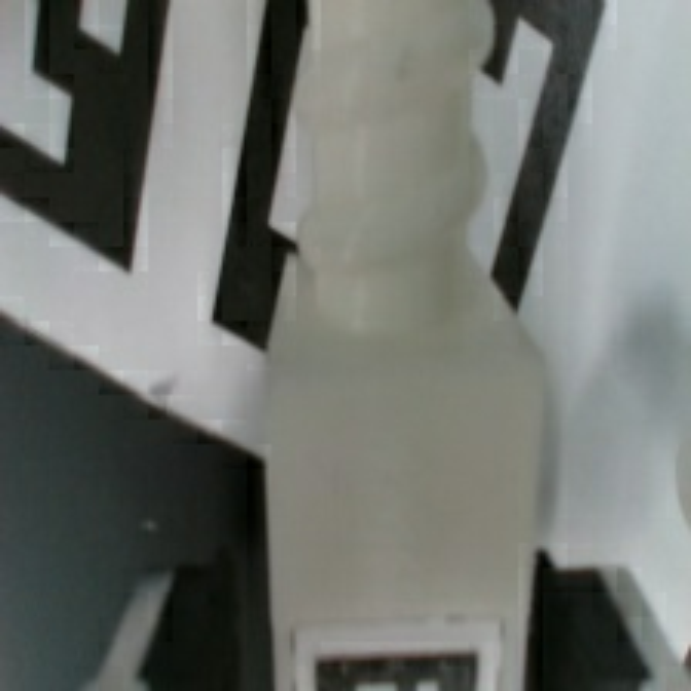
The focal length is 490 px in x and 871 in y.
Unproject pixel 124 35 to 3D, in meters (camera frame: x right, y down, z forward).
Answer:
(-0.033, -0.025, 0.072)

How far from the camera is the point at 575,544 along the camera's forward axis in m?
0.09

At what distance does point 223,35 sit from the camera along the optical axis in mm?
72

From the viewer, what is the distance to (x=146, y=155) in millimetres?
75

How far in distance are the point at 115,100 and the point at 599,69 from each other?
0.07 m

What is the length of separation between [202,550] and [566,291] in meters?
0.07

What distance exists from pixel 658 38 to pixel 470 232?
0.107ft

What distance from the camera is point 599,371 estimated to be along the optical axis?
0.09 meters

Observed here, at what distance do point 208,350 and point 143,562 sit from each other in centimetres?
2.7

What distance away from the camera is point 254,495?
87mm

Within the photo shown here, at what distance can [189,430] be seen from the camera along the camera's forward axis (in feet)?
0.28

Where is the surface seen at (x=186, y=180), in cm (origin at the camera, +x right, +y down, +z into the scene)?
(-2.5, -1.4, 7.6)

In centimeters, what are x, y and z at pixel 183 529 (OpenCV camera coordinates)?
(-3.0, 1.9, 8.8)

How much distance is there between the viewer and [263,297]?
0.261 ft

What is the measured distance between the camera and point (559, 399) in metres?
0.09

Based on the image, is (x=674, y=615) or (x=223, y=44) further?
(x=674, y=615)

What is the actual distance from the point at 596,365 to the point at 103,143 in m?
0.08

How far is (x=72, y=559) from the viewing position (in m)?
0.09
